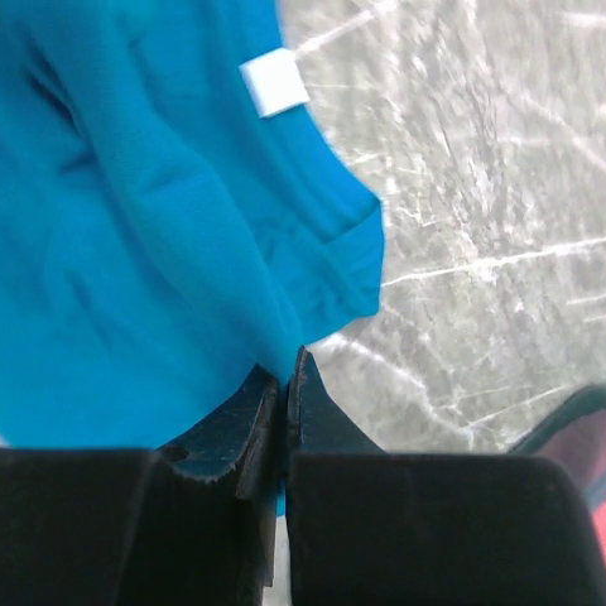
Question: Would the white label go between two walls 44 mm apart?
A: Yes B: No
Answer: A

